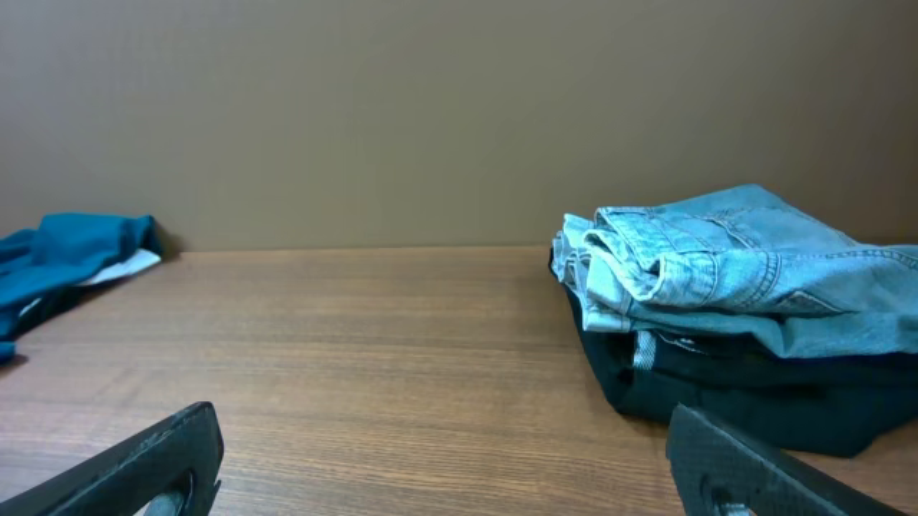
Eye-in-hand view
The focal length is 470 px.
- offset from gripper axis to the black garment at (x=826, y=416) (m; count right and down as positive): (0.245, 0.151)
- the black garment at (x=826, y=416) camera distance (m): 0.304
